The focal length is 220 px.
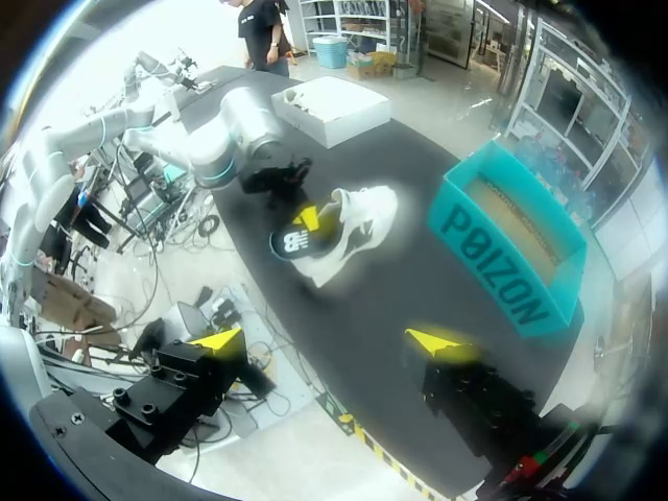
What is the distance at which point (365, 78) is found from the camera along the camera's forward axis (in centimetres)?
241.2

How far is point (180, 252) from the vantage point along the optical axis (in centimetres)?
148.3

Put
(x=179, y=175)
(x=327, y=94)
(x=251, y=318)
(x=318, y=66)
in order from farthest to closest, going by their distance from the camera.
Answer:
(x=318, y=66) → (x=179, y=175) → (x=251, y=318) → (x=327, y=94)

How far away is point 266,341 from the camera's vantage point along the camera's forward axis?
1037 millimetres

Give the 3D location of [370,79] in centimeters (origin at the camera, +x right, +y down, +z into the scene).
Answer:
(63.1, -251.9, 242.9)

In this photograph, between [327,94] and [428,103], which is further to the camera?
[428,103]

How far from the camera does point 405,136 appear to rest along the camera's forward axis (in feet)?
2.124

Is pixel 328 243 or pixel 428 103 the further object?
pixel 428 103

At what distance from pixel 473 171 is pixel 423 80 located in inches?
128.82

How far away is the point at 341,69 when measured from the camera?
2.713 meters

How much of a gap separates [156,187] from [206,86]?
1.035m

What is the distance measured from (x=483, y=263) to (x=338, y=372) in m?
0.371

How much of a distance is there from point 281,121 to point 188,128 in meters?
0.650

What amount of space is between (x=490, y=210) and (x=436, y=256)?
24.2cm

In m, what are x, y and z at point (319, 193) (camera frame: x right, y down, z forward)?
(-0.018, -0.158, 0.569)

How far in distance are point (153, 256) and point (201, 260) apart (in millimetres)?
608

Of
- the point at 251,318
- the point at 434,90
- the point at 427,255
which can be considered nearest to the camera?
the point at 427,255

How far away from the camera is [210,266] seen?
1.388 meters

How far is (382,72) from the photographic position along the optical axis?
7.821 feet

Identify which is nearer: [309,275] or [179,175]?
[309,275]

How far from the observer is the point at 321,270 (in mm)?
409

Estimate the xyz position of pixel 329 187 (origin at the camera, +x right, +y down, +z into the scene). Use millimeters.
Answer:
(7, -177, 575)

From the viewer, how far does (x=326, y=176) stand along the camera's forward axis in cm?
59.3
